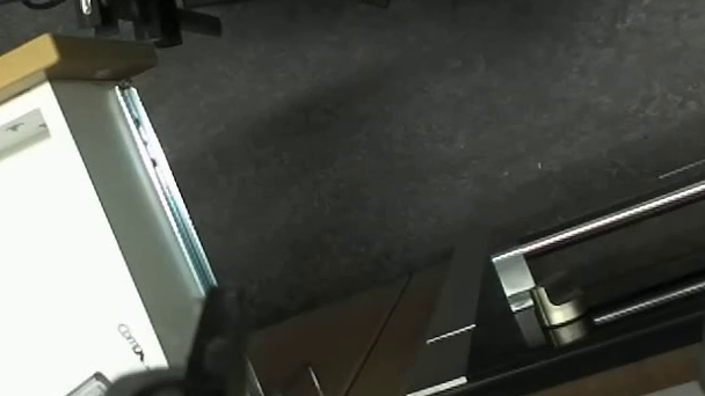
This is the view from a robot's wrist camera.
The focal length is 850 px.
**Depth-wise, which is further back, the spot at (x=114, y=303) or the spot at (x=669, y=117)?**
The spot at (x=669, y=117).

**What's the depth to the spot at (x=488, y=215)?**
Around 1.3 m.

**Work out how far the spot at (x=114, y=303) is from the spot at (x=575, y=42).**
Around 0.8 m.

